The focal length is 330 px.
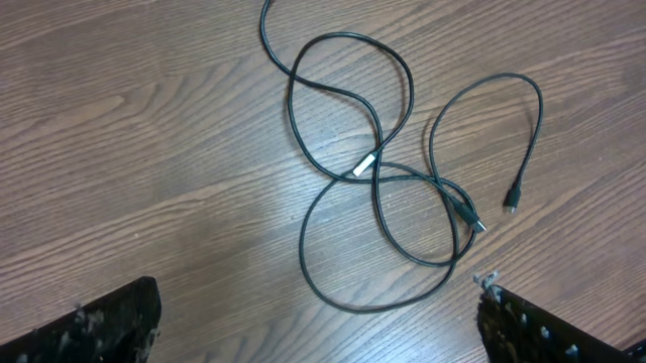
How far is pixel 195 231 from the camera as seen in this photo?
1.120 ft

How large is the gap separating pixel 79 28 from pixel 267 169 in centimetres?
24.7

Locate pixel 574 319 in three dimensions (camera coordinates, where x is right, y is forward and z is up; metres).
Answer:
(0.304, 0.393, -0.166)

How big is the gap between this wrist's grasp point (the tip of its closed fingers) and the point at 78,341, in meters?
0.057

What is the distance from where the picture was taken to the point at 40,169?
32.6 centimetres

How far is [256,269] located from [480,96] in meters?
0.333

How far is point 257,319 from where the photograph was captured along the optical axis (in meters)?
0.343

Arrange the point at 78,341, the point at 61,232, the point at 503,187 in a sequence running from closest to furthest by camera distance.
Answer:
the point at 78,341
the point at 61,232
the point at 503,187

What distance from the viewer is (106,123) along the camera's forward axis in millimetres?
338

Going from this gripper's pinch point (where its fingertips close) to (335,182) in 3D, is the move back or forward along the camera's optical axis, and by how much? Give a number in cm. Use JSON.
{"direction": "forward", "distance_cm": 26.8}

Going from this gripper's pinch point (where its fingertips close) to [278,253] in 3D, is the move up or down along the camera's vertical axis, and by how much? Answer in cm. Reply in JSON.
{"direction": "down", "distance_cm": 4.3}

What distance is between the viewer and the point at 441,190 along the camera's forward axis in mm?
377

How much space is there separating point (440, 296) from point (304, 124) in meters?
0.249

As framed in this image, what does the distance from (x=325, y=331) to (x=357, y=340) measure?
0.037 metres

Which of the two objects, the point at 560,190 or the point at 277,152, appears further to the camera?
the point at 560,190

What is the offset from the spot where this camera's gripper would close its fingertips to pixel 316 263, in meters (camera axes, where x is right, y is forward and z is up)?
(-0.007, 0.261, -0.055)

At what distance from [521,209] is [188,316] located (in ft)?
1.301

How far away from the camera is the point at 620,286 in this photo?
40.5cm

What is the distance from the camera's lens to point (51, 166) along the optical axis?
1.075ft

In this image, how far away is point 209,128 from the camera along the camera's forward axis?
1.155 ft

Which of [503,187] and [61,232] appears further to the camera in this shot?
[503,187]

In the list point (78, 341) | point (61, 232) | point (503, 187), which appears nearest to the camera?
point (78, 341)

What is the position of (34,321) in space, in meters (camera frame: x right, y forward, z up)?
(-0.280, 0.315, -0.135)

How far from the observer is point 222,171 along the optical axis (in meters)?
0.350

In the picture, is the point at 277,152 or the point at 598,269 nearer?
the point at 277,152

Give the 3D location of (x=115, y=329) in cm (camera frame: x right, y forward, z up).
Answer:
(-4.9, 7.6, -3.4)

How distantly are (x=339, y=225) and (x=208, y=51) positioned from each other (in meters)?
0.239
